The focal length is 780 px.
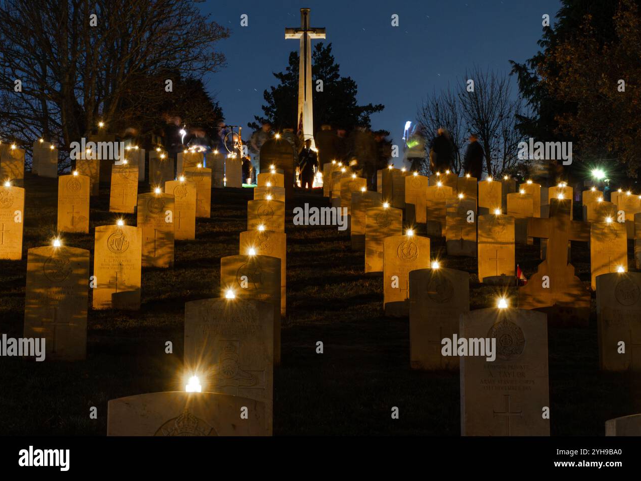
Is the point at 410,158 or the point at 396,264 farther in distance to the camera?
the point at 410,158

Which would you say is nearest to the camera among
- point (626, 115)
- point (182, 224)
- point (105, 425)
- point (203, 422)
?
point (203, 422)

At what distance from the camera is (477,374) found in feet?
17.8

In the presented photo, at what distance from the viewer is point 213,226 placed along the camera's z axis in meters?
14.2

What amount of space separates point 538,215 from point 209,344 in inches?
448

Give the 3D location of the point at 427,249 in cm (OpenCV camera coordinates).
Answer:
(134, 12, 981)

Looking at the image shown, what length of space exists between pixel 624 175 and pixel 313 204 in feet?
52.4

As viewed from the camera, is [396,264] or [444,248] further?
[444,248]

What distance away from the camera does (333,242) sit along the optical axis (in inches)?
532

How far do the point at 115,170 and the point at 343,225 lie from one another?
181 inches

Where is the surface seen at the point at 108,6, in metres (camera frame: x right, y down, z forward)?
(-6.45, -7.11, 23.79)

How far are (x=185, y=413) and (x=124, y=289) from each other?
611 centimetres

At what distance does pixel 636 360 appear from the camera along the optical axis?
24.5 feet

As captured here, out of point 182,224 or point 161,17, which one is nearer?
point 182,224

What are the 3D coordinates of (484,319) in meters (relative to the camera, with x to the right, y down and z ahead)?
(1.16, 0.56, 5.52)

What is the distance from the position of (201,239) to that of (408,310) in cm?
521

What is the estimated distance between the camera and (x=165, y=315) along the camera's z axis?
9.30 metres

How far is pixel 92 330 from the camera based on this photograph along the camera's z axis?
28.2 ft

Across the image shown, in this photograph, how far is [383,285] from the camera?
33.2ft

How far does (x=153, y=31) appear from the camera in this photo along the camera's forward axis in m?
24.5

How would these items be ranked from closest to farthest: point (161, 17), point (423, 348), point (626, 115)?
point (423, 348)
point (626, 115)
point (161, 17)

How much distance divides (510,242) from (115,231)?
5.59m

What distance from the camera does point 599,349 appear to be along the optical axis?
24.9 ft
